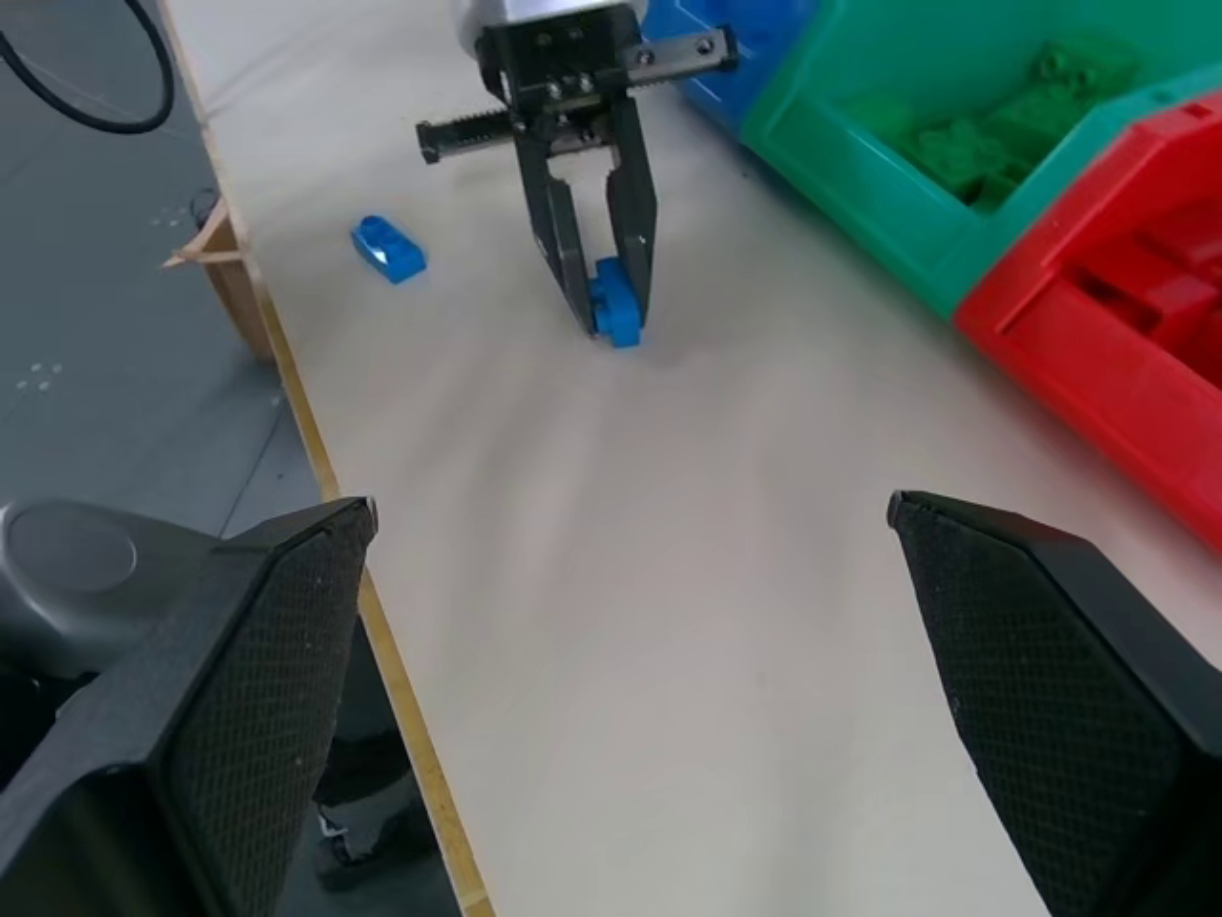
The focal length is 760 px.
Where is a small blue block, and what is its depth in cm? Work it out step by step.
Pixel: (384, 247)
Edges: (359, 223), (415, 274)
Size in pixels = √((415 − 359)² + (274 − 223)²) = 76 px
True size ≈ 2.9 cm
Distance from the camera = focal length × true size / size in pixels = 760 × 2.9 / 76 = 29.0 cm
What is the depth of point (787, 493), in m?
0.223
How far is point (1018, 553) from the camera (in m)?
0.074
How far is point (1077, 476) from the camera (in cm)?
22.0
